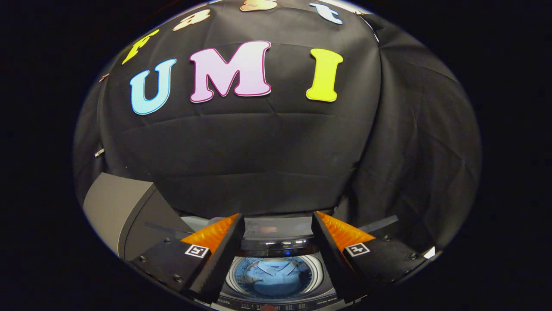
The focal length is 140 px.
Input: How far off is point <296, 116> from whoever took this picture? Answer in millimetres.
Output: ~613 millimetres
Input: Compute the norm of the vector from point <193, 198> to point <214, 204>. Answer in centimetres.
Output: ~16.8 centimetres
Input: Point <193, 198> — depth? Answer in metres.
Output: ~0.818 metres
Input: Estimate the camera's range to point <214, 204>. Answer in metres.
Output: ~0.867 metres
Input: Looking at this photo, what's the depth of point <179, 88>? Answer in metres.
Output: ~0.437 metres
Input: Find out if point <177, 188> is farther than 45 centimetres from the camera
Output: yes
